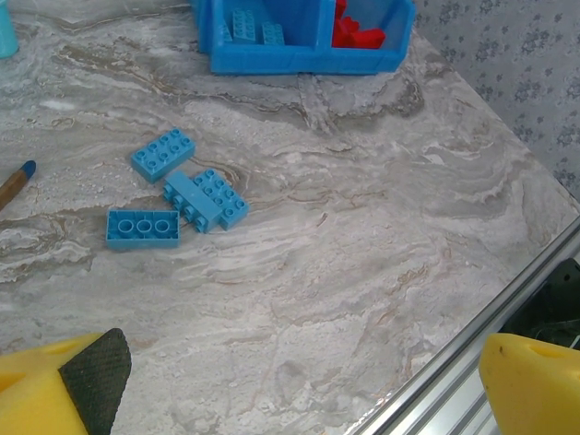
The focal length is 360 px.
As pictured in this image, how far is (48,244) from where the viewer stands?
1.079 ft

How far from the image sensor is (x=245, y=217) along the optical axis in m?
0.403

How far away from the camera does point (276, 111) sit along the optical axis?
0.496 meters

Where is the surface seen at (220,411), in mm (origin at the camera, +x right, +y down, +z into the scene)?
(-59, 166, 308)

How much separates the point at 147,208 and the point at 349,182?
0.251 meters

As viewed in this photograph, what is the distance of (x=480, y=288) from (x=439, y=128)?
10.76 inches

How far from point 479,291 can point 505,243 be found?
0.106 m

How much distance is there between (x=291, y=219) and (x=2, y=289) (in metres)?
0.276

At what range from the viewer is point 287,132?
484 millimetres

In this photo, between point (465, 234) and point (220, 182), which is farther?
point (465, 234)

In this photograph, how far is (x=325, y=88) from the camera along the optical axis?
0.551 m

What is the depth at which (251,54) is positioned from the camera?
1.502ft

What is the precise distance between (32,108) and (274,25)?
347 mm

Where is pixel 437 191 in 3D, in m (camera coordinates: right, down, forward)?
(0.214, -0.038, 0.519)

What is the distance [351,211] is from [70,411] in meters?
0.401

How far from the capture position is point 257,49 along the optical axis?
460 millimetres

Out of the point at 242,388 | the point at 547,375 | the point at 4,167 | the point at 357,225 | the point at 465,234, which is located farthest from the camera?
the point at 465,234

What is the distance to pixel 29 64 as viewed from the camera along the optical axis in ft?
1.355

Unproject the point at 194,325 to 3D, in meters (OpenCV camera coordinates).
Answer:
(-0.088, 0.100, 0.334)

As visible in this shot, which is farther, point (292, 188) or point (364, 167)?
point (364, 167)

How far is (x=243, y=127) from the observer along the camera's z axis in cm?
46.4

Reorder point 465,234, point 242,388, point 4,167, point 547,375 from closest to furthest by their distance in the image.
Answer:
1. point 547,375
2. point 242,388
3. point 4,167
4. point 465,234

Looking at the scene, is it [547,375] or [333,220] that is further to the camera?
[333,220]
